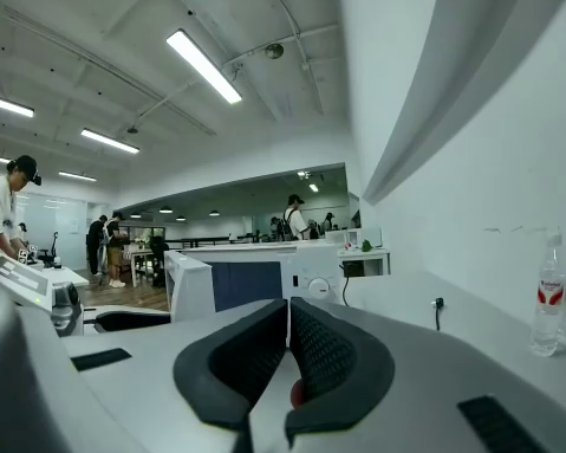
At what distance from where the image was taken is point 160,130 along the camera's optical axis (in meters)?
3.30

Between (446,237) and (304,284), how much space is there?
0.73m

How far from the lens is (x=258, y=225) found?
4.39m

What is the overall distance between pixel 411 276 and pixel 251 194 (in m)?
4.08

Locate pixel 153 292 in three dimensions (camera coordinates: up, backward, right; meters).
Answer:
(-1.237, -2.815, -2.355)

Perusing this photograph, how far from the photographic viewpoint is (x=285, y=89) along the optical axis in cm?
226.6

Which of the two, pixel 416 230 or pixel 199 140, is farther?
pixel 199 140

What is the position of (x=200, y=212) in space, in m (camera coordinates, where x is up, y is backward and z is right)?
(0.374, -4.830, -2.342)

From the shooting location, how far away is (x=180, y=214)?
487.3 cm

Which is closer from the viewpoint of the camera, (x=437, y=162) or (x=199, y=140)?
(x=437, y=162)

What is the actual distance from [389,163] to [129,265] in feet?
18.12

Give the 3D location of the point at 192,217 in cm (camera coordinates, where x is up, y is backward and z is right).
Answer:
(24.1, -488.3, -262.5)

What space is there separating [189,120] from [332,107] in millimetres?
2656

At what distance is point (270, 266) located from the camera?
1.368ft

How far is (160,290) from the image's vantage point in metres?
2.97

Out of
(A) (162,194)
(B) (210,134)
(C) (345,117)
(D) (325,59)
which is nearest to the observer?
(D) (325,59)

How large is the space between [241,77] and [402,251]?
289.9 cm

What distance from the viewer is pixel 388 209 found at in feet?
5.42

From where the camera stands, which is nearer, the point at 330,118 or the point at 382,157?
the point at 382,157

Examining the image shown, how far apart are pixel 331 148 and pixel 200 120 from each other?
8.524 ft

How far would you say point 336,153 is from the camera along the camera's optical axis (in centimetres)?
268.9

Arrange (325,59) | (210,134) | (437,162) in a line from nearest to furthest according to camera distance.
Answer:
(437,162) < (325,59) < (210,134)

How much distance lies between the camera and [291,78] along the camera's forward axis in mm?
2040
